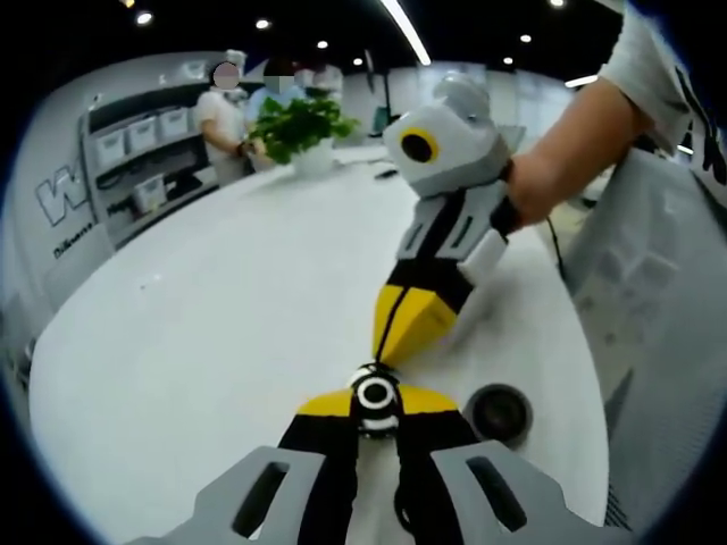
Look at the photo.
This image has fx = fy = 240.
What depth does the camera see the potted plant at (x=298, y=124) at? Tell me briefly. It's 603 mm away.
What depth does the camera see the wheel at (x=375, y=393) at? Tell me briefly. It's 123 mm away.
What depth does the camera see point (x=289, y=370) at? Tell me briefly. It's 156 mm away.
What depth does the camera see point (x=459, y=345) at? Tell me briefly. It's 163 mm away.
What depth does the camera see point (x=322, y=228) at? Tell me briefly. It's 358 mm away.
What depth does the camera see point (x=444, y=83) at? Tell me briefly. It's 118 mm away.
nearer the camera? point (x=303, y=275) or point (x=475, y=202)
Tell me briefly. The nearer one is point (x=475, y=202).
